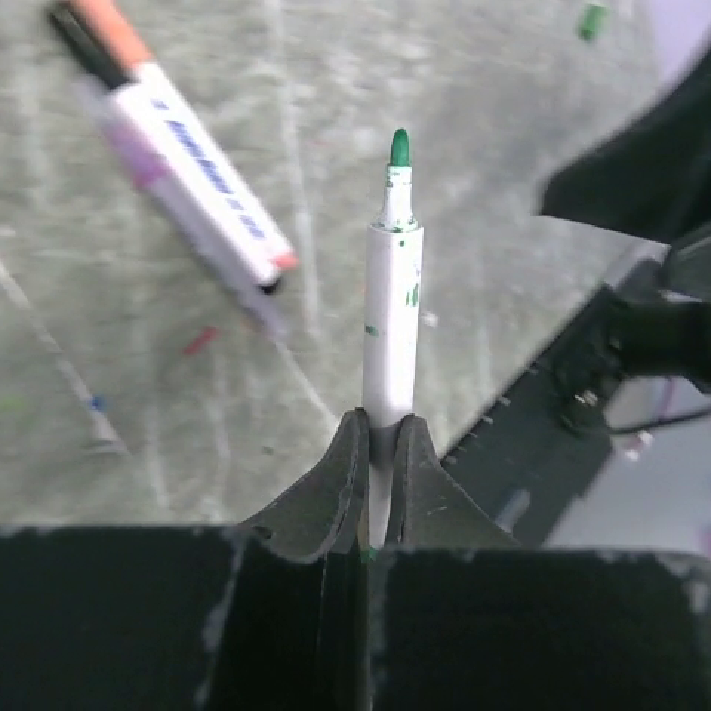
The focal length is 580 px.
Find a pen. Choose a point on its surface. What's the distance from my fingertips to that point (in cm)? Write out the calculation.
Where the fingertips would meet: at (392, 428), depth ≈ 14.9 cm
Pen: at (396, 236), depth ≈ 12.3 cm
Ahead = object depth - fingertip depth = 12.3 - 14.9 = -2.6 cm
Right of the fingertips ≈ 0.2 cm
Down from the fingertips ≈ -4.4 cm
Straight-line distance = sqrt(ahead^2 + right^2 + down^2) = sqrt((-2.6)^2 + 0.2^2 + (-4.4)^2) = 5.1 cm
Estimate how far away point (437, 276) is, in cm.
33.6
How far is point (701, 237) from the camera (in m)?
0.161
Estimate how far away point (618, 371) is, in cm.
46.9
